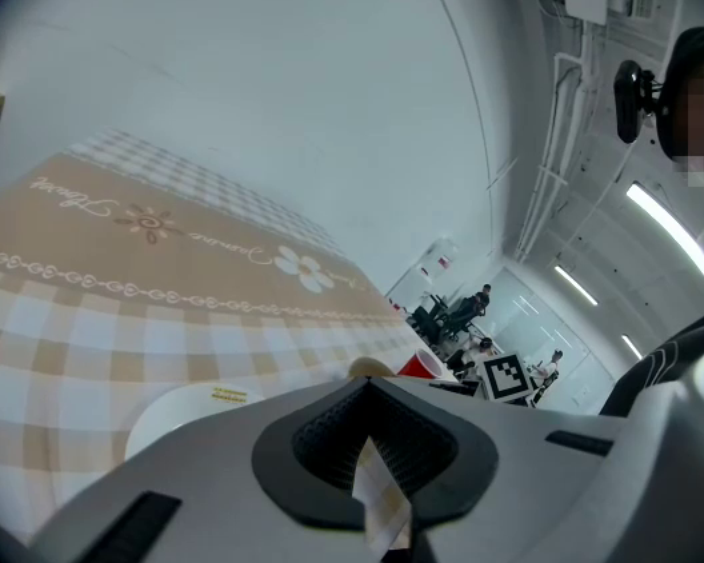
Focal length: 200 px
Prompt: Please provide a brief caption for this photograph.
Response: A gripper is positioned beside a table covered with a beige and white checked tablecloth in a bright indoor workspace.

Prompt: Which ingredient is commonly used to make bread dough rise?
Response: Yeast.

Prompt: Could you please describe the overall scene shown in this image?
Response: The wide-angle view is tilted and shows a gripper in the foreground beside a table with a patterned tablecloth, on which a white round item and a red object rest. In the background, there are several people, office-style furniture and a black-and-white square marker. White walls and bright strip lights surround the workspace.

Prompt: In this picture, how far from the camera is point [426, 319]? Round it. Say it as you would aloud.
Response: two hundred twenty-eight centimetres

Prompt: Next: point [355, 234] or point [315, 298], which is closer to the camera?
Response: point [315, 298]

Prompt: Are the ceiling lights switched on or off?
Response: Switched on.

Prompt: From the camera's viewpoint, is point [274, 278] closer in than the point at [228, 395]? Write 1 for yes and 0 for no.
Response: 0

